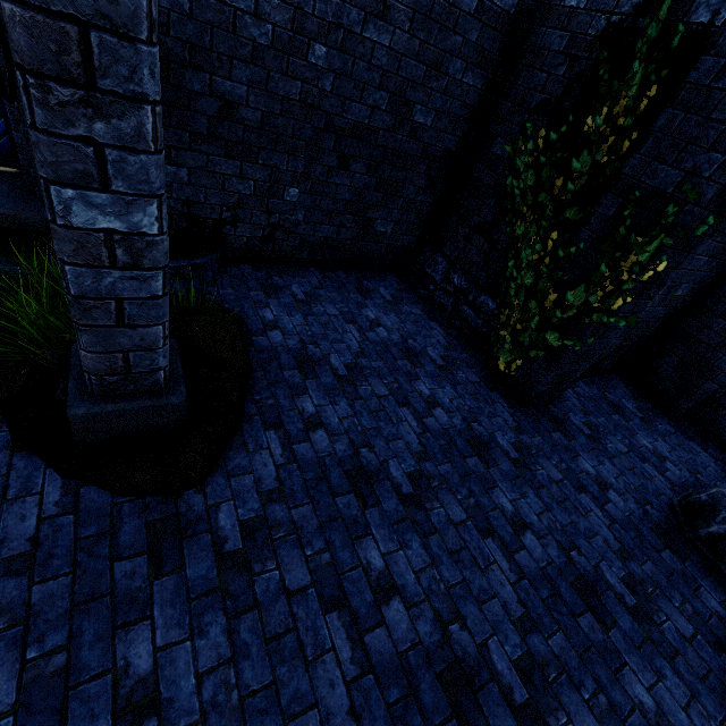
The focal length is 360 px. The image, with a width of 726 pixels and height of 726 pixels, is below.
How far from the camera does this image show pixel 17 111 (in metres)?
3.25

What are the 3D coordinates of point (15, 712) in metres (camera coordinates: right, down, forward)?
(-1.61, 1.62, 1.68)

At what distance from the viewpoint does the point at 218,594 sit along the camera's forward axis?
7.40ft

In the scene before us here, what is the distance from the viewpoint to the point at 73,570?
2.13 meters

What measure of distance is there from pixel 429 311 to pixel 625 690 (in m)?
4.68

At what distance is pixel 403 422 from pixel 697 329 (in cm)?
500

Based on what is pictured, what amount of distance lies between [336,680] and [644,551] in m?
3.28

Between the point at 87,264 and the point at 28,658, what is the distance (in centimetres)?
200

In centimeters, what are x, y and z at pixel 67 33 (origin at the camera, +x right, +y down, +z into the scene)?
(-107, -119, 131)

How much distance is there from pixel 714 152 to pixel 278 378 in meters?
4.30

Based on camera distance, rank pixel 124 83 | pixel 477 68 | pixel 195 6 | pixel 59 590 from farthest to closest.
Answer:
1. pixel 477 68
2. pixel 195 6
3. pixel 59 590
4. pixel 124 83

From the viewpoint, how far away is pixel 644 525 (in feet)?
12.6

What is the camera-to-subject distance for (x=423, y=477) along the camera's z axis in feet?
11.2

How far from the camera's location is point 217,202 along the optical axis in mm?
4535

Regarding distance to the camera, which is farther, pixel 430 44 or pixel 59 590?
pixel 430 44

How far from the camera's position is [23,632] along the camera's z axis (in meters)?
1.88

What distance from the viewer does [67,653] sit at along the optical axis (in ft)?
6.15

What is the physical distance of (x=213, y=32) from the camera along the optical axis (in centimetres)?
348

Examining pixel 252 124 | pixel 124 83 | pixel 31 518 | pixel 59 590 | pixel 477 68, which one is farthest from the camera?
pixel 477 68

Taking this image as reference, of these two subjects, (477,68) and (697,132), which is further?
(477,68)

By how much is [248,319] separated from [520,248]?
3427mm

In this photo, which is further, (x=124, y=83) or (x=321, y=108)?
(x=321, y=108)

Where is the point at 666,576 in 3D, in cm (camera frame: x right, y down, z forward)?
(288, 203, 344)
